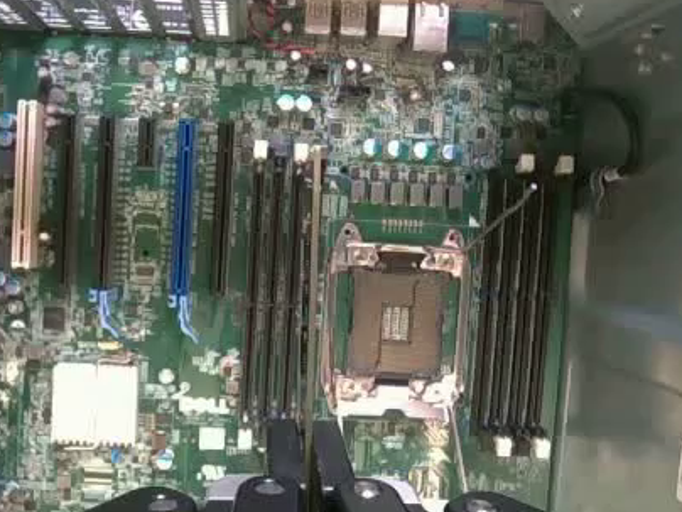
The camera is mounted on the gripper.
How far is the cpu socket located at (x=394, y=352) from where the picture was taken?
Answer: 0.353 metres
How much is the distance from the cpu socket located at (x=394, y=352) to the large green motherboard located at (x=176, y=305)?
Answer: 0.118 metres
The large green motherboard located at (x=176, y=305) — depth?
Answer: 0.341 metres
The cpu socket located at (x=394, y=352) — how wide is it in reality?
Answer: 0.076 metres
